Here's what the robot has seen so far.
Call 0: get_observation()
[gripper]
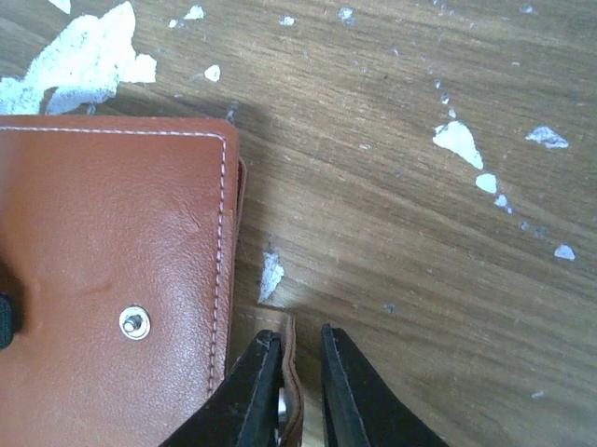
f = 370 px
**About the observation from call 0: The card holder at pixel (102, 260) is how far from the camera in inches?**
3.7 inches.

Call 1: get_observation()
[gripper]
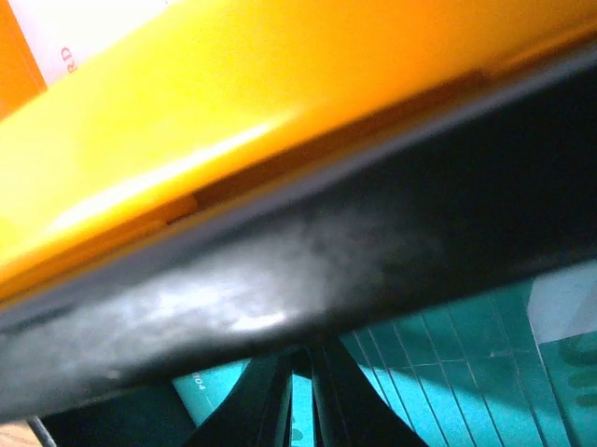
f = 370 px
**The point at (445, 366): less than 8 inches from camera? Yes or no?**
Yes.

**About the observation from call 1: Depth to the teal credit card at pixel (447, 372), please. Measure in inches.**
4.2 inches.

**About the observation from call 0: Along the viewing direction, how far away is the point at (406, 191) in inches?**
3.6 inches.

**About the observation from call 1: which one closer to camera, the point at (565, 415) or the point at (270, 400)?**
The point at (270, 400).

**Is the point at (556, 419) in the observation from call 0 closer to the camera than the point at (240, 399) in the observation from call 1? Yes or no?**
No.

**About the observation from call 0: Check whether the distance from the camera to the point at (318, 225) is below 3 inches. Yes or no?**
No.

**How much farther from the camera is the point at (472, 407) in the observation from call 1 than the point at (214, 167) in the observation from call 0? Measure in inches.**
0.8 inches.

